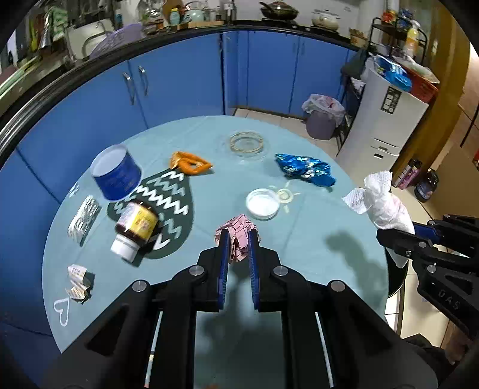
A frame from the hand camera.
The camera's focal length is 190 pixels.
Operator: Edge to edge, how wide is the blue wrapper @ (x=305, y=169)?
[A] 0.036m [B] 0.024m [C] 0.054m [D] 0.079m
Robot: A
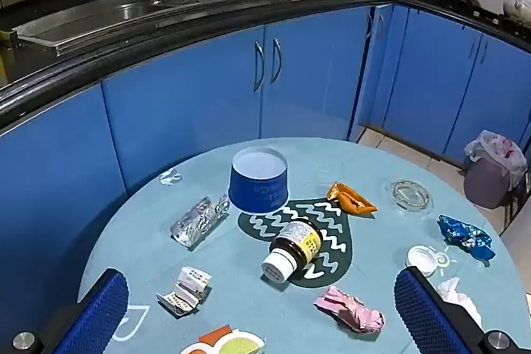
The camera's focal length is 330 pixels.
Operator: Edge to edge, how wide is the inverted blue tub @ (x=259, y=179)?
[A] 0.007m [B] 0.015m [C] 0.072m [D] 0.033m
Robot: C
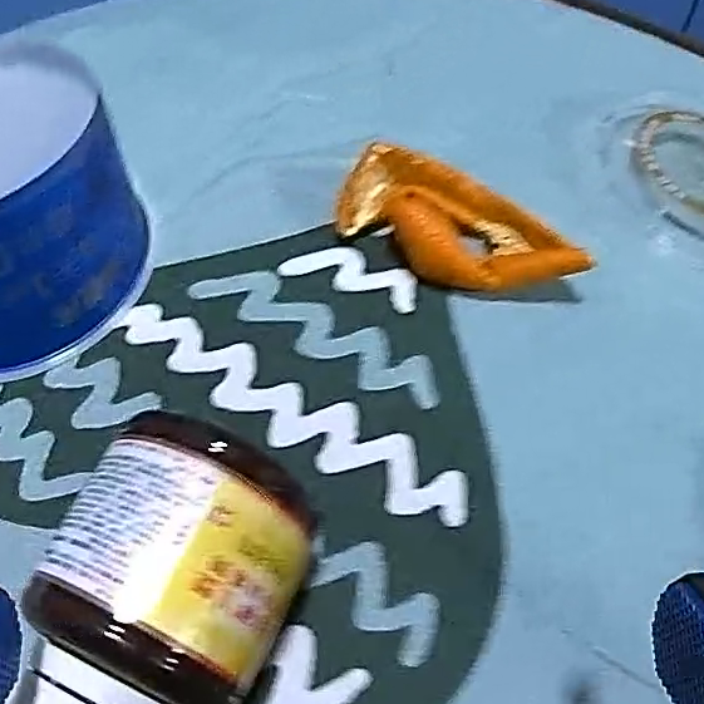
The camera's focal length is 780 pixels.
Operator: Edge to edge, how wide is the brown jar @ (x=182, y=577)?
[A] 0.064m [B] 0.043m
Robot: B
